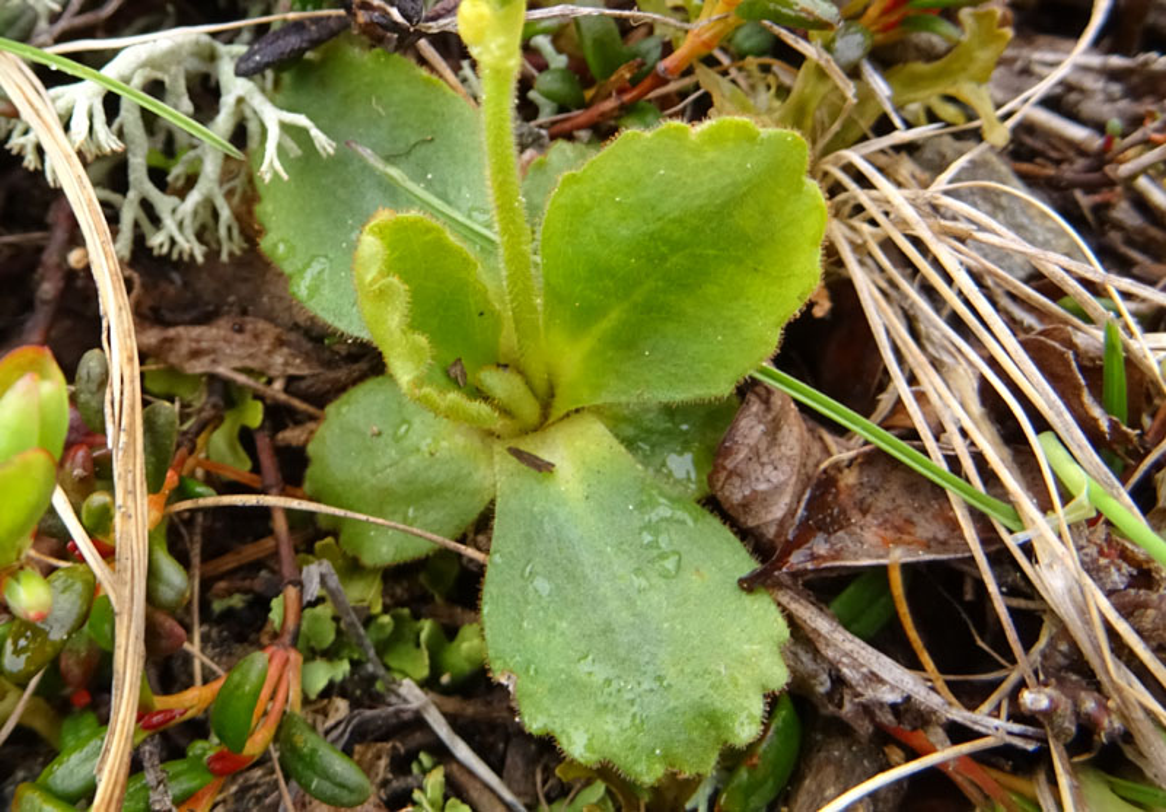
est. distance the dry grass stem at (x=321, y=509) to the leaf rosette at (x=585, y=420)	1.9 cm
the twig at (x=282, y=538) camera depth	9.5 cm
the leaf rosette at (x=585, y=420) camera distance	9.4 cm
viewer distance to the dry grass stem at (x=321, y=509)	9.2 cm
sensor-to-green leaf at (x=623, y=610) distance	8.6 cm
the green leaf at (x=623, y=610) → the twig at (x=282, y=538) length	2.6 cm
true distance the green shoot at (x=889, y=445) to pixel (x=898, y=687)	1.6 cm
